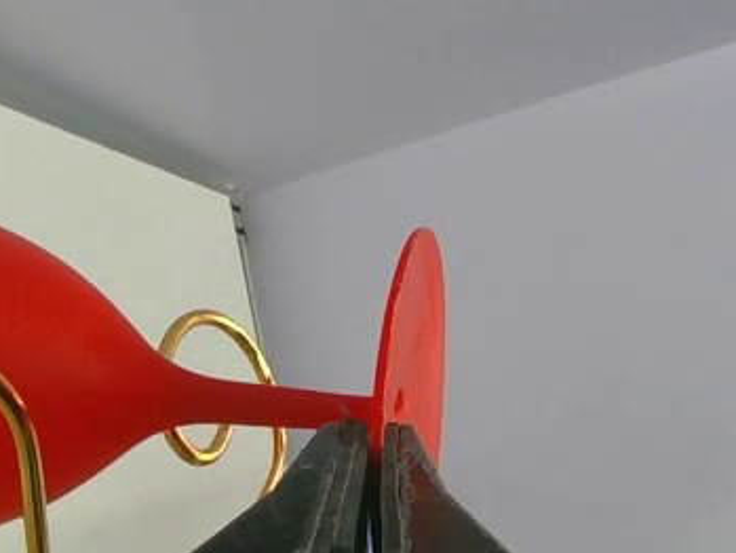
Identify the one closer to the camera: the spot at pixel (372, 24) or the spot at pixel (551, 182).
the spot at pixel (372, 24)
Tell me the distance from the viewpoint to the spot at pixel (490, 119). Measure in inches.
38.4 inches
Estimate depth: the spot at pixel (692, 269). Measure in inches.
34.9 inches
